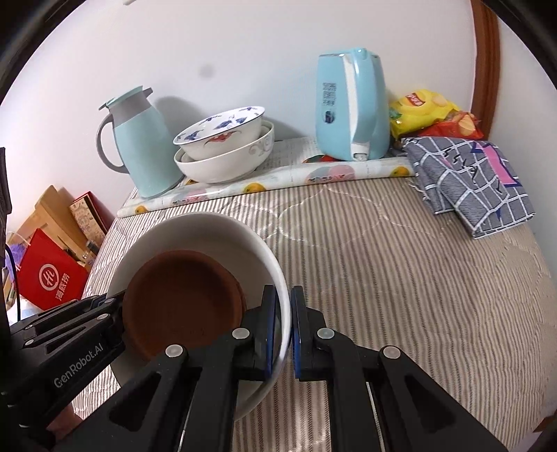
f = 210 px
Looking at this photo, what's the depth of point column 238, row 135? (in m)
0.305 m, roughly.
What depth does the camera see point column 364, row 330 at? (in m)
Estimated at 0.193 m.
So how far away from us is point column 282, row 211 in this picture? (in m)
Its depth is about 0.315 m.
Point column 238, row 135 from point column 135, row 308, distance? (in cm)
My estimate is 29.0 cm.
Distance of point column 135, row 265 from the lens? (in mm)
Close to 118 mm.
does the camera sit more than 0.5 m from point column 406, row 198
no
